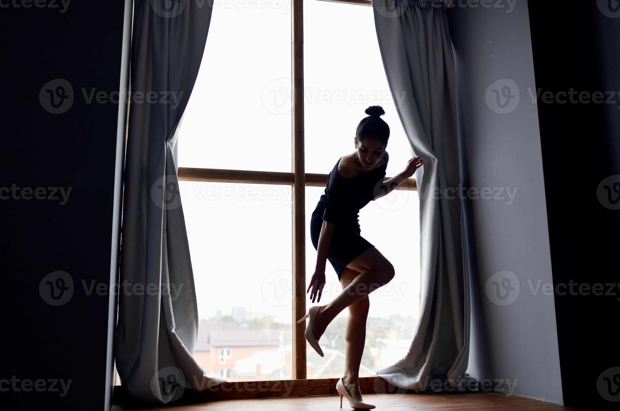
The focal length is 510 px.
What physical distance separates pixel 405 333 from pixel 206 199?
1.49 meters

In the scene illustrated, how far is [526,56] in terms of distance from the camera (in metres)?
2.80

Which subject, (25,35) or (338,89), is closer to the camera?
(25,35)

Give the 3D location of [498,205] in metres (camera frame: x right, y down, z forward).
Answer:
(1.10, 0.00, 2.97)

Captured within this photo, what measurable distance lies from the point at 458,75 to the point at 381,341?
184 centimetres

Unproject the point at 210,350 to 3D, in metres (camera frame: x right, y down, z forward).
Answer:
(-0.56, 0.82, 2.85)

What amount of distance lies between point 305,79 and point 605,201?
188cm

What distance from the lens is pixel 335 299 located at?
7.72ft

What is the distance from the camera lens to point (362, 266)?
2.44 m

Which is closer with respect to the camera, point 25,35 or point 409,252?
point 25,35

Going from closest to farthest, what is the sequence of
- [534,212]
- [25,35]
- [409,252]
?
[25,35]
[534,212]
[409,252]

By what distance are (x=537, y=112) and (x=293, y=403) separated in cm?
198

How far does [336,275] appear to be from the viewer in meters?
3.13

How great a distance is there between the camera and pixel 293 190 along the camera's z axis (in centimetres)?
315

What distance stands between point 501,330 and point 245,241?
1.56 meters

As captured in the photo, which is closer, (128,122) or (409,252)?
(128,122)

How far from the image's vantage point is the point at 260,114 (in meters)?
3.21

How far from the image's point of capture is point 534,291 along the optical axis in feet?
8.71

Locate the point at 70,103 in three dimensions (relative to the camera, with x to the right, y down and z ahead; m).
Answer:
(-1.04, -0.44, 2.21)

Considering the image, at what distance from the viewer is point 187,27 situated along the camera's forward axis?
299 centimetres

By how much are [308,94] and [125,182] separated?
4.26 feet

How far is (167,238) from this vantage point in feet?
9.01

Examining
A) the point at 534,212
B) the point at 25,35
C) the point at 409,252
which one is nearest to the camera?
the point at 25,35
